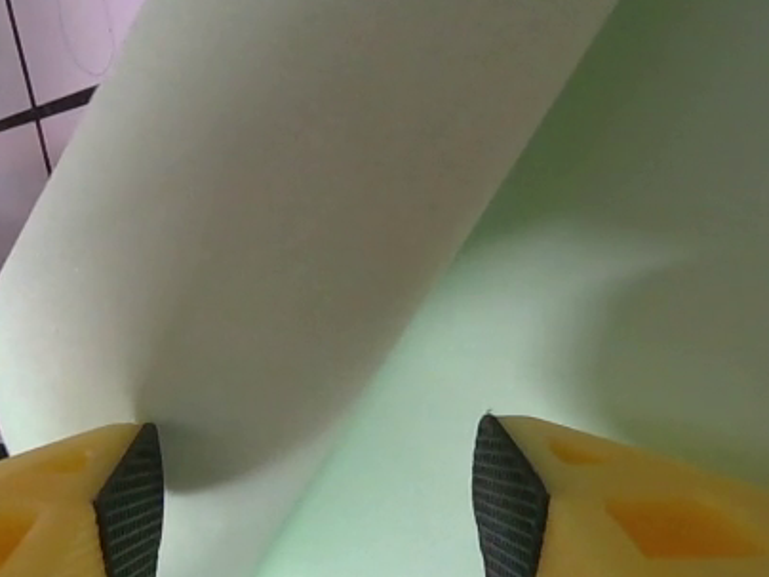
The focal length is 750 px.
The planar move that aligns the end effector with the paper at (455, 98) is 0.6 inches to the right and 1.7 inches up.
The gripper's remaining advance to be level with the paper at (455, 98) is 0.4 inches.
